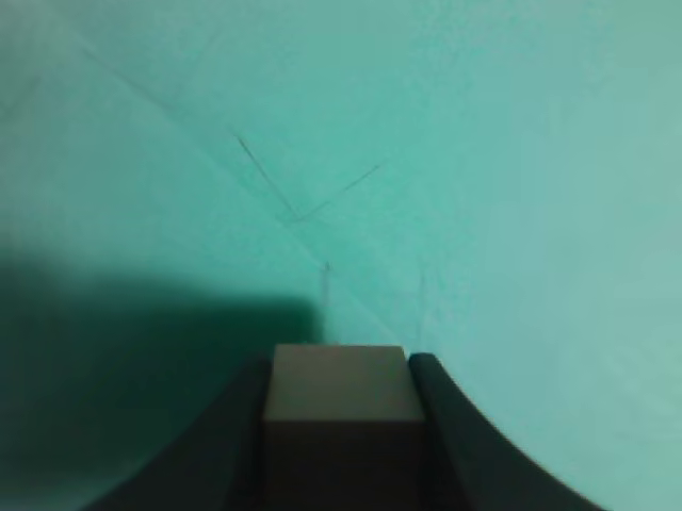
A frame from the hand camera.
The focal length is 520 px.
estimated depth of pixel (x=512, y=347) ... 171 millimeters
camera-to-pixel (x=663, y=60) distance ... 158 millimeters
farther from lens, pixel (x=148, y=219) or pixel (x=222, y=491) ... pixel (x=148, y=219)
